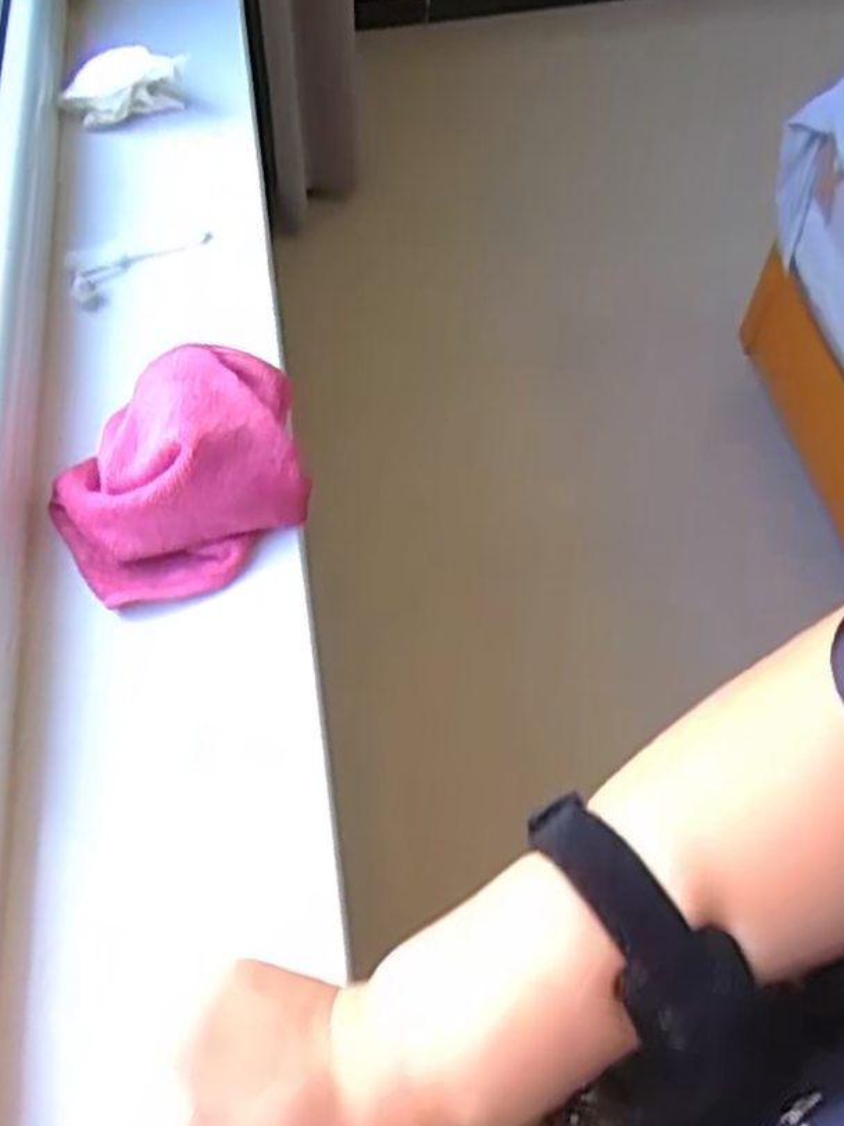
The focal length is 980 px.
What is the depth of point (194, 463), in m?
0.42
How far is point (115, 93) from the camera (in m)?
0.60
